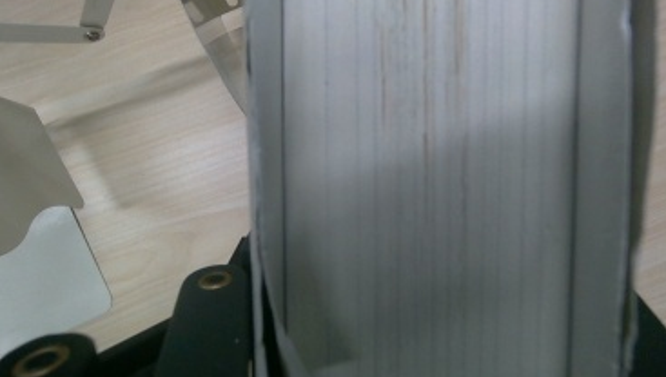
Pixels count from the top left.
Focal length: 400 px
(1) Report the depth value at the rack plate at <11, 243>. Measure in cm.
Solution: 18.6 centimetres
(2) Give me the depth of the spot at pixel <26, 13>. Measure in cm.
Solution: 28.5 centimetres
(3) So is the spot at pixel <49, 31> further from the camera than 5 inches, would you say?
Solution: Yep
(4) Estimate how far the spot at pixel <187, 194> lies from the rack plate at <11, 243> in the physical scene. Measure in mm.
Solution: 110 millimetres
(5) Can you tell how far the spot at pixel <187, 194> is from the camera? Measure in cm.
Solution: 28.3 centimetres
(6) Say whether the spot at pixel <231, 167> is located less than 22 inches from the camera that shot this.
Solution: Yep
